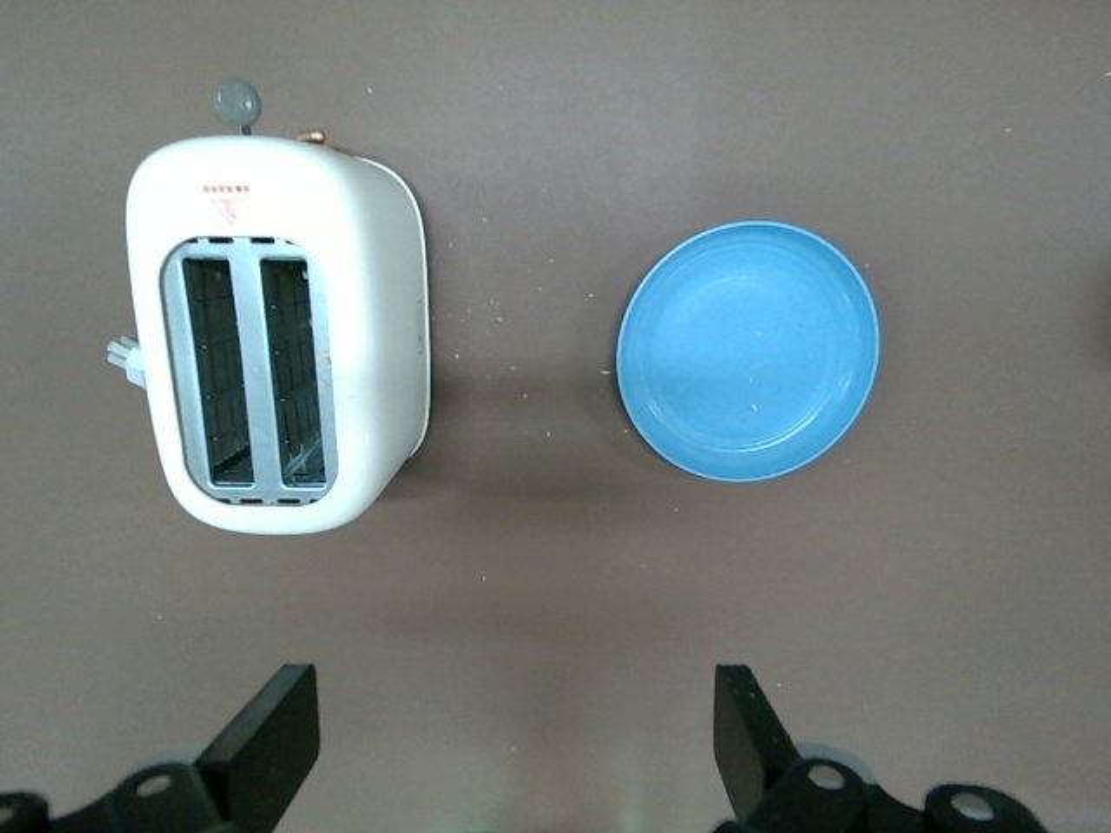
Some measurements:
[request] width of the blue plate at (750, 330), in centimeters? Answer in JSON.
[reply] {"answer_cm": 19.5}
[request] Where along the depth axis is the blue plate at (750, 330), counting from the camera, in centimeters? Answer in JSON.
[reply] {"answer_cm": 51.6}
